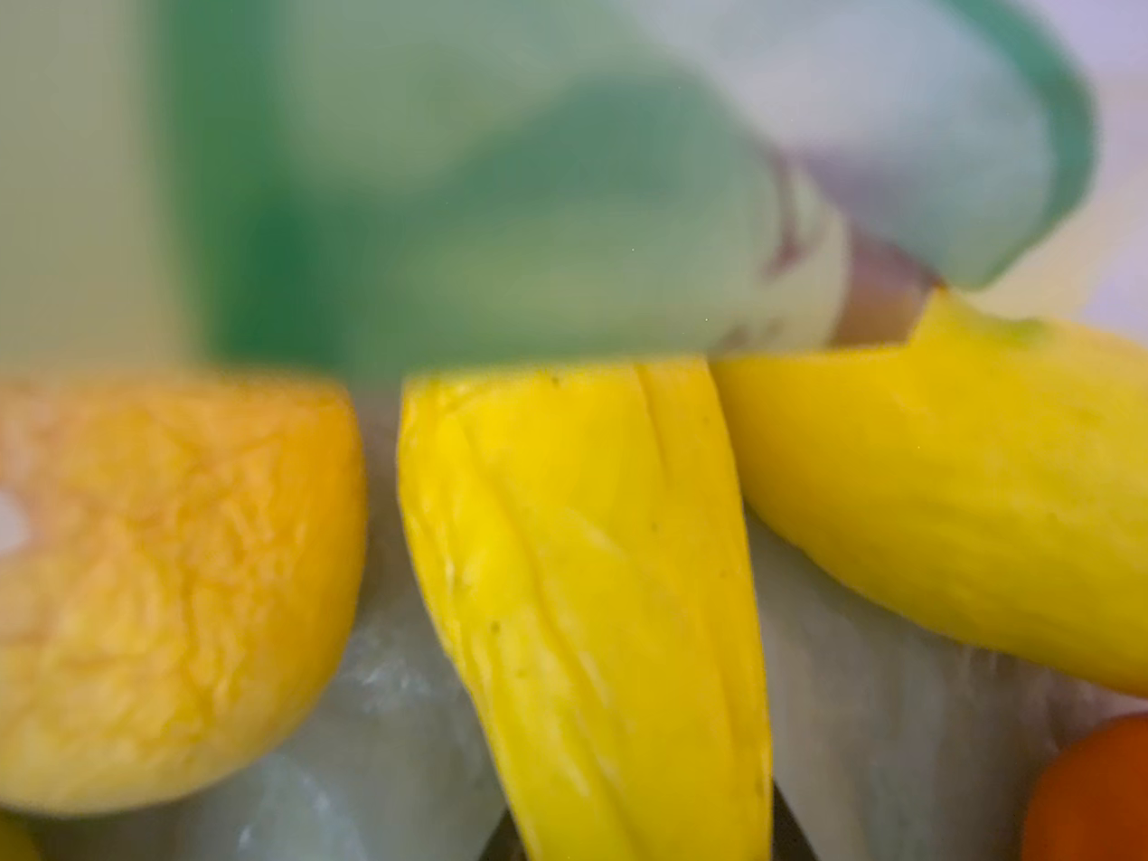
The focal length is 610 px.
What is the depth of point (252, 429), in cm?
6.5
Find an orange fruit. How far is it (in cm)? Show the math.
Position in the image: (79, 586)
Edge pixels: (68, 376), (68, 814)
Size in the image = 814 - 376 = 438 px
Physical size: about 4.0 cm
Distance = focal length * physical size / size in the image = 610 * 4.0 / 438 = 5.6 cm
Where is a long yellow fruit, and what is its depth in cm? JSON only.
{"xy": [595, 586], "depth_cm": 6.6}
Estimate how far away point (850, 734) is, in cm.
12.2
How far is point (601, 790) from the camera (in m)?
0.065
